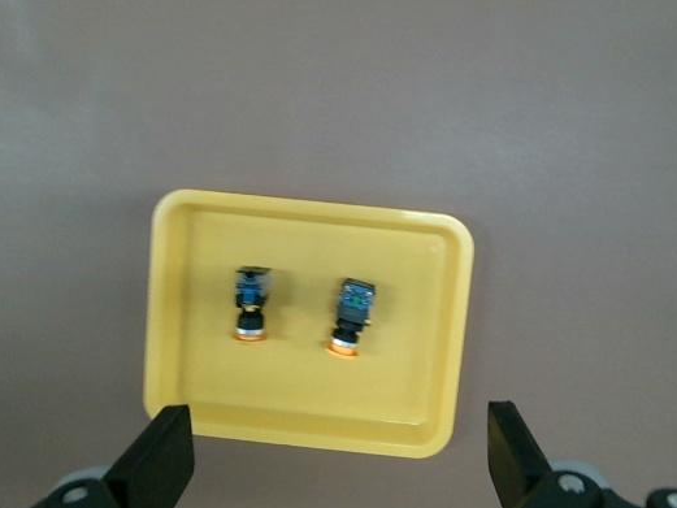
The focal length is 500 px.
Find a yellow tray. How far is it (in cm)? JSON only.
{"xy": [280, 389], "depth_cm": 56.3}
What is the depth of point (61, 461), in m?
0.579
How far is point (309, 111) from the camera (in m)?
0.533
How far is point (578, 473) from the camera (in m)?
0.106
